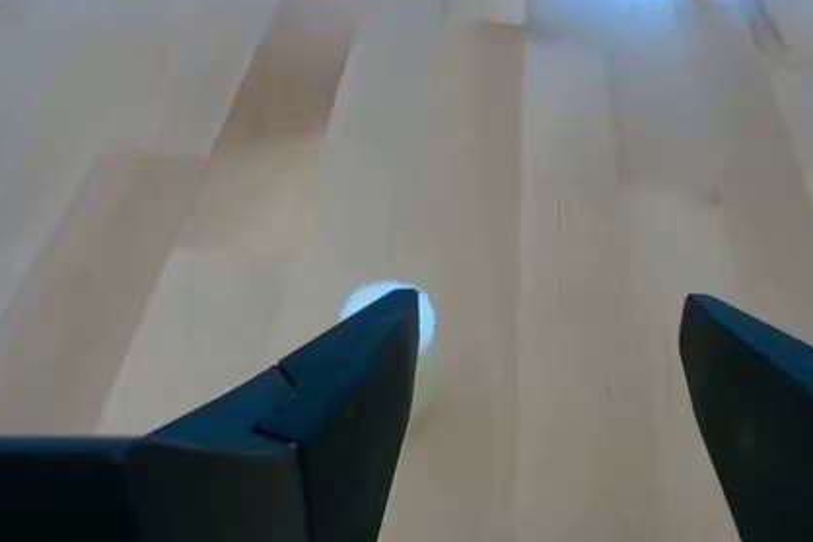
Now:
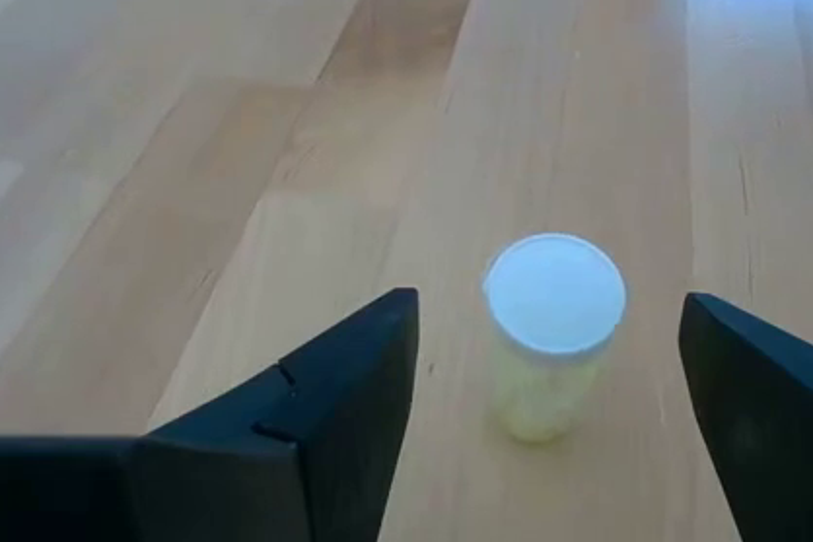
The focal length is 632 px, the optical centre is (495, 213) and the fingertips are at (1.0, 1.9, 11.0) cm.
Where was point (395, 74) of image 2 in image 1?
[281, 139]
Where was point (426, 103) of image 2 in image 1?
[307, 166]
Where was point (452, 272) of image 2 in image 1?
[325, 308]
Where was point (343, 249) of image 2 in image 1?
[239, 294]
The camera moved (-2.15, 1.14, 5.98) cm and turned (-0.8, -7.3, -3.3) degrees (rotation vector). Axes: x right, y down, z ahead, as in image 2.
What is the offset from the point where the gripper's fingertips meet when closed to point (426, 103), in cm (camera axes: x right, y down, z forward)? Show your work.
In image 1: (307, 166)
Lens distortion: small
Corrected for the turn = (307, 166) rotated by (0.8, 7.3, 3.3) degrees = (395, 150)
Shift in y = 150 - 103 = 47 px
Pixels from centre = 150 - 213 = -63 px
Depth = (focal length * move down - pixels from centre * move ahead) / shift = (632 * 1.14 - (-63) * 5.98) / 47 = (720.48 - (-376.74)) / 47 = 1097.22 / 47 = 23.3 cm
Right of the camera = (x - centre x) * depth / focal length = (426 - 495) * 23.3 / 632 = -2.5 cm
Down from the camera = (y - centre y) * depth / focal length = (103 - 213) * 23.3 / 632 = -4.1 cm
From the fingertips = (right, down, depth) - fingertips = (-2.5, -4.1, 23.3) - (1.0, 1.9, 11.0) = (-3.5, -6.0, 12.3) cm
If I closed now, would that point be between the fingertips? no
